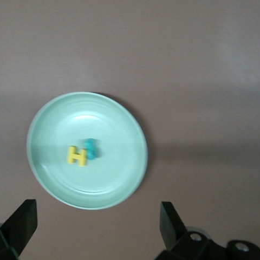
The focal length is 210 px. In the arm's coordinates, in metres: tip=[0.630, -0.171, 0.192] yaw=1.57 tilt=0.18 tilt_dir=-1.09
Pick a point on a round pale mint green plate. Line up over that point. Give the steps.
Round pale mint green plate: pixel (109, 176)
Going straight down, the gripper lands at: (124, 150)
Error right in the image ≈ -0.025 m
Error up in the image ≈ -0.047 m
Image right, in the arm's axes = (cos(yaw), sin(yaw)) = (cos(1.57), sin(1.57)) = (0.001, 1.000)
Image up, in the arm's axes = (-sin(yaw), cos(yaw)) = (-1.000, 0.001)
Move = error right · image right + error up · image up = -0.025 · (0.001, 1.000) + (-0.047) · (-1.000, 0.001) = (0.047, -0.025) m
Target = tip + move = (0.630, -0.171) + (0.047, -0.025) = (0.677, -0.196) m
Distance to move = √(0.047² + (-0.025)²) = 0.053 m
Lined up already (within 0.02 m)? 0.053 ≥ 0.02, so no
